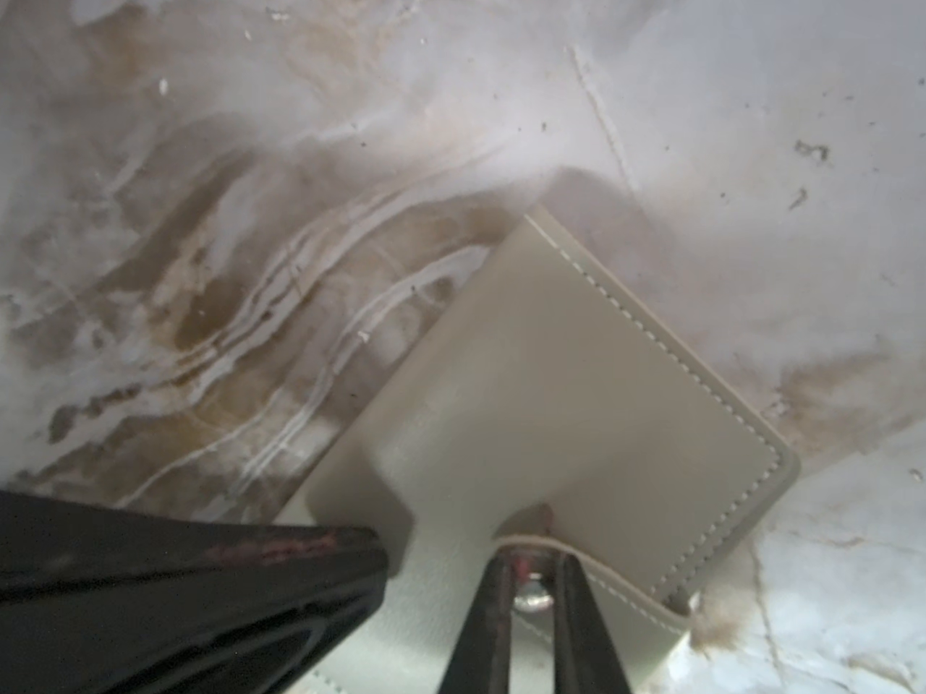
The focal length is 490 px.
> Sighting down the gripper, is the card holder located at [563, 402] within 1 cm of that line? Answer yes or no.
no
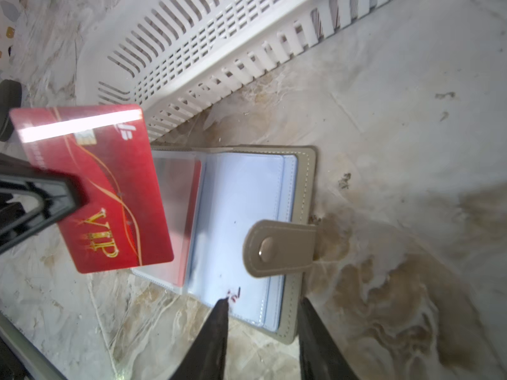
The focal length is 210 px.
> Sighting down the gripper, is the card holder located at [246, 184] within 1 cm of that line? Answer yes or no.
no
